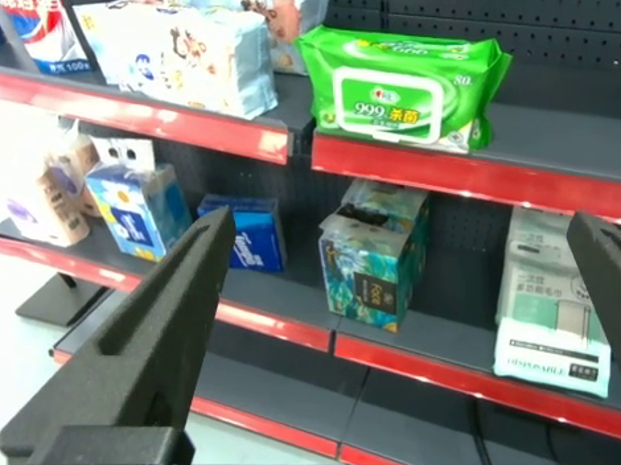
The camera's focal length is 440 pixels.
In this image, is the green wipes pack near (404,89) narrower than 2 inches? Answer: No
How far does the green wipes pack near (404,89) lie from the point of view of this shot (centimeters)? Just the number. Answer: 42.2
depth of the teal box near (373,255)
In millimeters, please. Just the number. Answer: 646
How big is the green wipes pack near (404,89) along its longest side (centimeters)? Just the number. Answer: 18.5
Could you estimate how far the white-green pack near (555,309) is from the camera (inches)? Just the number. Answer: 27.6
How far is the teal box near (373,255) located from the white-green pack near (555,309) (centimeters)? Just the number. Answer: 31.2
